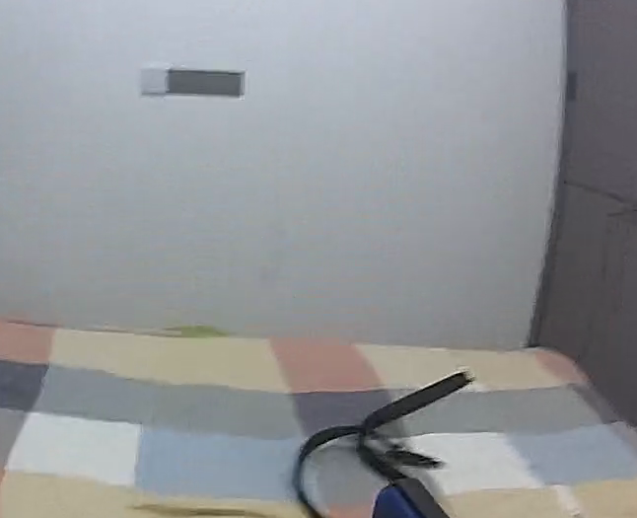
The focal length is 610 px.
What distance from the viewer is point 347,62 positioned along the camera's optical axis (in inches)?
81.10

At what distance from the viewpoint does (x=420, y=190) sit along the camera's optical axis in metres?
2.213

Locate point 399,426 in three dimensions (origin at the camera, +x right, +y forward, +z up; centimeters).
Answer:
(14.8, 100.8, -27.7)

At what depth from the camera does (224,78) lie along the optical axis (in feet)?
6.582

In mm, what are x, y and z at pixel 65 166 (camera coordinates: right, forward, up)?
(-868, 1979, 337)

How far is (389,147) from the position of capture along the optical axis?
7.077 feet

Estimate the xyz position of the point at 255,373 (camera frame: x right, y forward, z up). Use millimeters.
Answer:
(-117, 1146, -218)

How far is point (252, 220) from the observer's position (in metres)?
2.143

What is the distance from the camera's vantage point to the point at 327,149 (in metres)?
2.125

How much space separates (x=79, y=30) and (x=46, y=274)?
90.5cm

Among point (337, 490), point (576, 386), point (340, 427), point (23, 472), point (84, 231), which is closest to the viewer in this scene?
point (23, 472)

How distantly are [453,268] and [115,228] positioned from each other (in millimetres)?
1267

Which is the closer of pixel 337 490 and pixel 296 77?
pixel 337 490

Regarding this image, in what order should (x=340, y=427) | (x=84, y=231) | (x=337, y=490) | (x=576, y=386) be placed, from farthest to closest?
1. (x=84, y=231)
2. (x=576, y=386)
3. (x=340, y=427)
4. (x=337, y=490)

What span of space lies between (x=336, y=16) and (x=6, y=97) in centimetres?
119.4

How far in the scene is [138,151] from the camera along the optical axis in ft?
6.611

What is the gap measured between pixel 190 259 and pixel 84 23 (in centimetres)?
92.3

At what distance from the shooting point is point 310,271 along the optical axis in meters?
2.222

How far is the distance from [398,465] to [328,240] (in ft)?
4.479

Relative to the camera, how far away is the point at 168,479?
788mm

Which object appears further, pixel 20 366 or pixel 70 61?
pixel 70 61

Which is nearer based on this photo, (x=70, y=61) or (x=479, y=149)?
(x=70, y=61)

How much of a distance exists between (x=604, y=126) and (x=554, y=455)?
1.395 m
